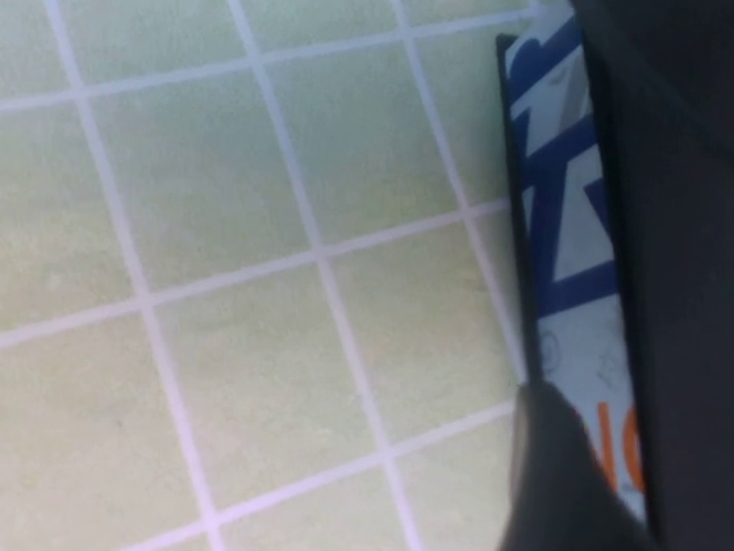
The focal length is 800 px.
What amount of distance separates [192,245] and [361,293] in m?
0.04

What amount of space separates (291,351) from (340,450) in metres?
0.02

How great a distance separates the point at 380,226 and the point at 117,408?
6.9cm

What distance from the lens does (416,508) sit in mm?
171

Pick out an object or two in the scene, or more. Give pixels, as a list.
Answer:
- light blue printed side strip (566, 228)

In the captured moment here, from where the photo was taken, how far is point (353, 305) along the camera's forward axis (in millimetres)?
178

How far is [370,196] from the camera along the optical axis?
0.19m

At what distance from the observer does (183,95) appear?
0.587 ft

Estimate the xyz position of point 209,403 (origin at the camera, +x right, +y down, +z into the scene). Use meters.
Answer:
(-0.032, 0.026, 0.165)

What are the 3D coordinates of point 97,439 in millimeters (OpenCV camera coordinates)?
(-53, 32, 157)

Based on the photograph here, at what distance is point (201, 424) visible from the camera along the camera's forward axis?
16.3 cm

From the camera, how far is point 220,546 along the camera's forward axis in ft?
0.52

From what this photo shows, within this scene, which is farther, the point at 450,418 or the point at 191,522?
the point at 450,418

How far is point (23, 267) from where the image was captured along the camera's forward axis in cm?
16.1

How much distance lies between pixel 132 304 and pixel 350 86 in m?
0.07

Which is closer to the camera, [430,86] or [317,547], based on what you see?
[317,547]

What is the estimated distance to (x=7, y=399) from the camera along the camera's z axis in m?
0.15

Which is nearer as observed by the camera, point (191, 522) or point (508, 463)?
point (191, 522)
